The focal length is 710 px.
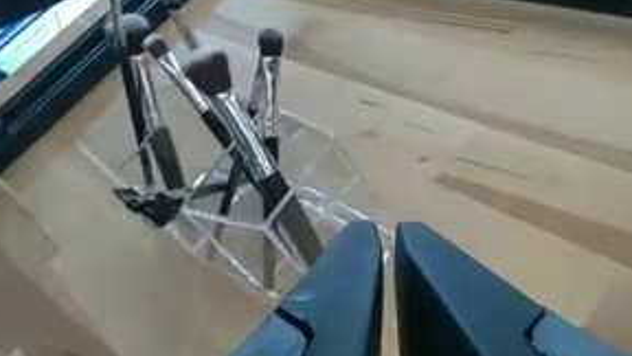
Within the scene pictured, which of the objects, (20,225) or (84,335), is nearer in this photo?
(84,335)

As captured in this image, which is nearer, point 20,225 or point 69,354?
point 69,354

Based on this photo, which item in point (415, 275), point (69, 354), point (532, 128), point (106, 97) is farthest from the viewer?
point (106, 97)

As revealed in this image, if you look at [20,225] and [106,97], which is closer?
[20,225]

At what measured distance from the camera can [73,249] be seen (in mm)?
500

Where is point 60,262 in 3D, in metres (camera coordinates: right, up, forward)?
(-0.174, -0.057, 0.497)

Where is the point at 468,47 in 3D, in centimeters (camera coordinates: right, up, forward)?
(9.4, 8.1, 43.6)

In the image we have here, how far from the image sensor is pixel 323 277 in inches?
3.34

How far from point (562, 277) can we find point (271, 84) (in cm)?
15.6

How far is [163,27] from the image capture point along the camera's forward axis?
0.671 metres

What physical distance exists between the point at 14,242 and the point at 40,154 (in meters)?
0.102

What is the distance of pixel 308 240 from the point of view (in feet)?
1.109

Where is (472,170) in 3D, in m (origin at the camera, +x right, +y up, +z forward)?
(0.081, 0.004, 0.368)

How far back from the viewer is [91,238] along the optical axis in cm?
49.7

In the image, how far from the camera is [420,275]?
8.8 centimetres

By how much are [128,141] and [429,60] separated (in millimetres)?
250

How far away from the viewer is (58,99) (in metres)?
0.650

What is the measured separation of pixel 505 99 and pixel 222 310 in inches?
7.55

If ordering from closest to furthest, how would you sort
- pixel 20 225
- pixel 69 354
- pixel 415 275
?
pixel 415 275
pixel 69 354
pixel 20 225

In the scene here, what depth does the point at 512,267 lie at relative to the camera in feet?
1.047

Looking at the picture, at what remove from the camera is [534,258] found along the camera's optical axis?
31.7cm

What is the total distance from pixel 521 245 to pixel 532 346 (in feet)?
0.875

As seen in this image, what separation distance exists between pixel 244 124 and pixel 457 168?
0.117m
